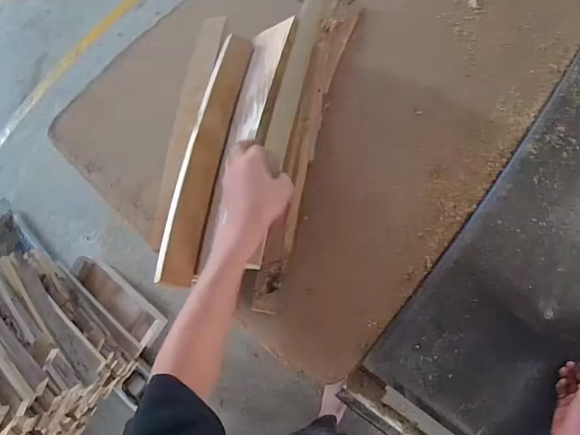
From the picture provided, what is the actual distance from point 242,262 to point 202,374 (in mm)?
138

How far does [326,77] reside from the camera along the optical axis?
0.73 meters

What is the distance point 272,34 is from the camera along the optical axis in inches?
28.47

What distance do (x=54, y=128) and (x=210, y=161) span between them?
42.8 cm

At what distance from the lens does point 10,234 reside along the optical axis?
1534 mm

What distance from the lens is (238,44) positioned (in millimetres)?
737

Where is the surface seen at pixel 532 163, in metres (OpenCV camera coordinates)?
(0.443, -0.113, 0.662)

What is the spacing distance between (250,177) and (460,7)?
69.9 cm

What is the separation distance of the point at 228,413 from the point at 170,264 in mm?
1021

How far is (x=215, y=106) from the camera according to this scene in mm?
664

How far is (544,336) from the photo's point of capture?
1.866ft

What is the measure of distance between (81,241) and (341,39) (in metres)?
1.37

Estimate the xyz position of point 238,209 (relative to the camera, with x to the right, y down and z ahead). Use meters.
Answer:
(-0.061, -0.010, 0.491)

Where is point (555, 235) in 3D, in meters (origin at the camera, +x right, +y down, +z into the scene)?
(0.466, 0.020, 0.615)

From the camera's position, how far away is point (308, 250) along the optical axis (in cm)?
65.8

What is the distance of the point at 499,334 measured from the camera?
0.58 m

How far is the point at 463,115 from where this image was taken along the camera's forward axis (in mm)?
726
